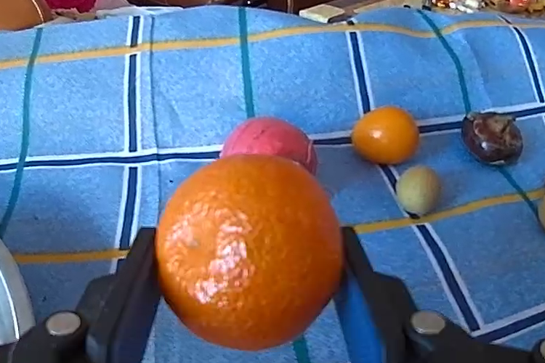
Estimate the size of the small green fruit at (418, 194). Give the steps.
True span: about 2.7 cm
Edge pixels: (418, 165), (418, 215)
Span in the image = 215 - 165 = 50 px
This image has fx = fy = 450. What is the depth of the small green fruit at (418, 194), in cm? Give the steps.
Distance from the camera = focal length * true span / span in the image = 450 * 2.7 / 50 = 24.3 cm
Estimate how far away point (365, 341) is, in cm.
7.6
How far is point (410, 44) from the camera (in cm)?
30.5
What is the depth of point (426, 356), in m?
0.066
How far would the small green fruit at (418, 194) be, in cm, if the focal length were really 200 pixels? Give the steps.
Distance from the camera = focal length * true span / span in the image = 200 * 2.7 / 50 = 10.8 cm
